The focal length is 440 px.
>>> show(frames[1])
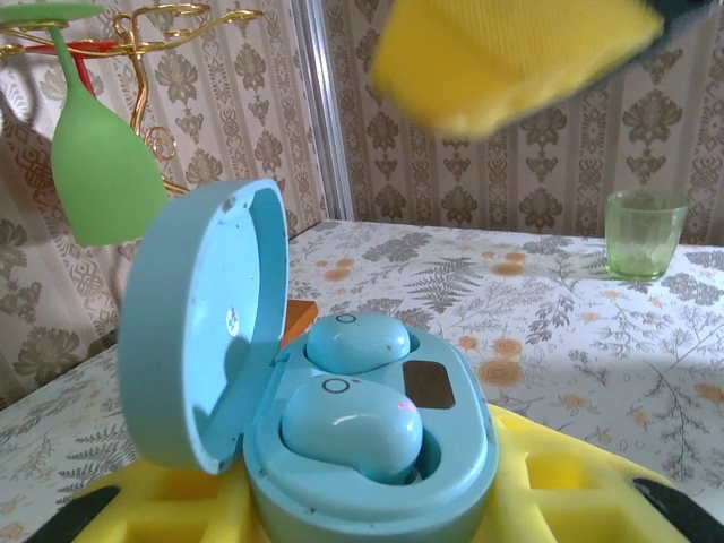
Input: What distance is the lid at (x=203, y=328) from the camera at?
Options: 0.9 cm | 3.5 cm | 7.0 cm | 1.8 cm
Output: 7.0 cm
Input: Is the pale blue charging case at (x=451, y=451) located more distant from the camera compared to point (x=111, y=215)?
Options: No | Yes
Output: No
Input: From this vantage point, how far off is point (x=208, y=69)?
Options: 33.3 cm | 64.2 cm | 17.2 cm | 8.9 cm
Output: 64.2 cm
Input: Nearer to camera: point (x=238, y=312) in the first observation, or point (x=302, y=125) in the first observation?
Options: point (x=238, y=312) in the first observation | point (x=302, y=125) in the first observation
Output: point (x=238, y=312) in the first observation
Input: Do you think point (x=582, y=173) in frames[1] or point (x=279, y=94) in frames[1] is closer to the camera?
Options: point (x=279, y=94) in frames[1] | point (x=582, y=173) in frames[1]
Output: point (x=582, y=173) in frames[1]
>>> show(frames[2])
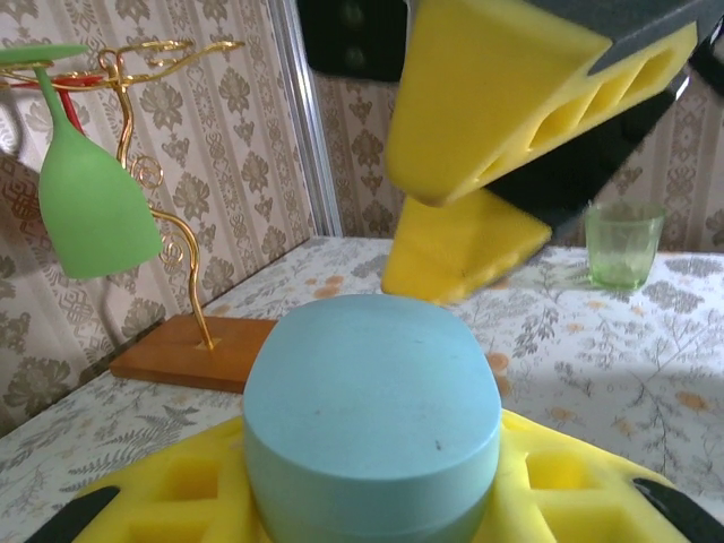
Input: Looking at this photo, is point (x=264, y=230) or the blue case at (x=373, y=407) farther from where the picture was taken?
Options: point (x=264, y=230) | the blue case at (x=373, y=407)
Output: point (x=264, y=230)
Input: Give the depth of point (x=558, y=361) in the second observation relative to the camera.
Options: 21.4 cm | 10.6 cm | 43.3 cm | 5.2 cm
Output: 43.3 cm
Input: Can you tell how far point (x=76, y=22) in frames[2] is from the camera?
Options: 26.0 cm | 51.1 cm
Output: 51.1 cm
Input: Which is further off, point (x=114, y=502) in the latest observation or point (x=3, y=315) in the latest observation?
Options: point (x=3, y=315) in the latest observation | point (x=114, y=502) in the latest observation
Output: point (x=3, y=315) in the latest observation
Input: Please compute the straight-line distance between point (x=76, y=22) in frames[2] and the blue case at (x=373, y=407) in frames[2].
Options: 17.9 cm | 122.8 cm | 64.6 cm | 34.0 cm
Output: 64.6 cm
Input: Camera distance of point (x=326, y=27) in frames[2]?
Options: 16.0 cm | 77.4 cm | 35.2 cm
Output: 16.0 cm
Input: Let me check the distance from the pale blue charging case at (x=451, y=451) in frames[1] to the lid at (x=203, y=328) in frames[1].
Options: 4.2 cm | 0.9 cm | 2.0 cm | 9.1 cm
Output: 4.2 cm
